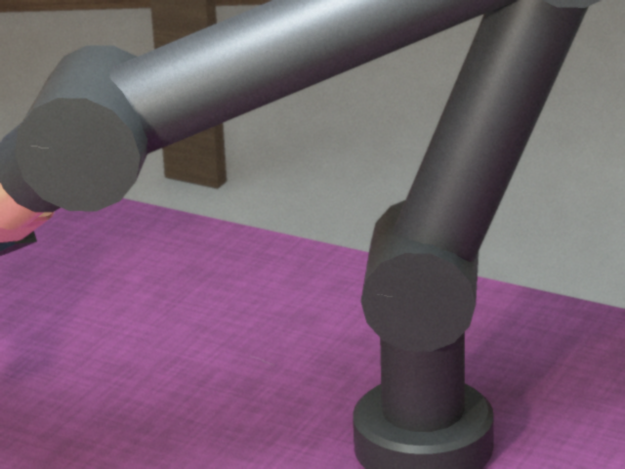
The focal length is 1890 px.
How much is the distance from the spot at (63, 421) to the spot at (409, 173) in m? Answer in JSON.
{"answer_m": 2.33}

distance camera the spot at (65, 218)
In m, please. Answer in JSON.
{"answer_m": 1.70}

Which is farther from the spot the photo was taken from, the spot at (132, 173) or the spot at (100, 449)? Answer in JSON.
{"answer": "spot at (100, 449)"}

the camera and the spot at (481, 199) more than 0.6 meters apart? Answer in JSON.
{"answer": true}

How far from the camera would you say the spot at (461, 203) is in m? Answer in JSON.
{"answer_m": 1.23}

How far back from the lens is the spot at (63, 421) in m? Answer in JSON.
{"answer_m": 1.41}

